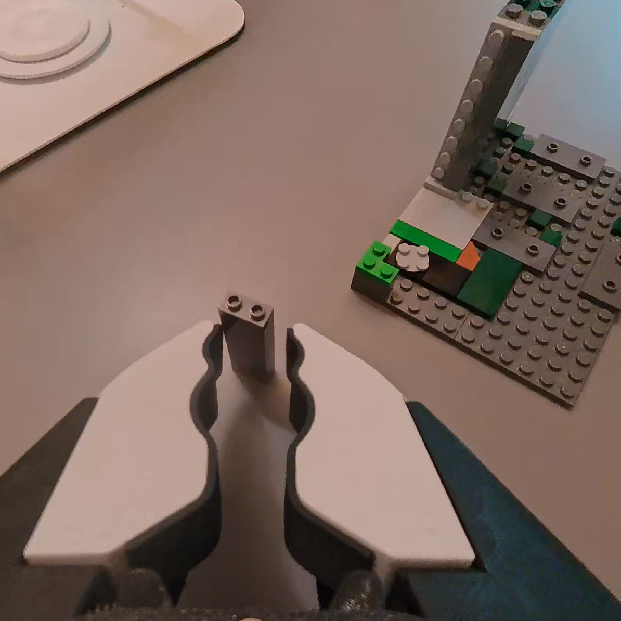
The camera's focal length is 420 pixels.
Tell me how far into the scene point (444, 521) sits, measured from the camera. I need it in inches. 2.7 in
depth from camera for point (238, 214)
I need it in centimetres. 21.2 cm
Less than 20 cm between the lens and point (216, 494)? yes
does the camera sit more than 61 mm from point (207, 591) yes
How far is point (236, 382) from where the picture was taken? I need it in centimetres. 16.7 cm
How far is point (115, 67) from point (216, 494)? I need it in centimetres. 28.0 cm
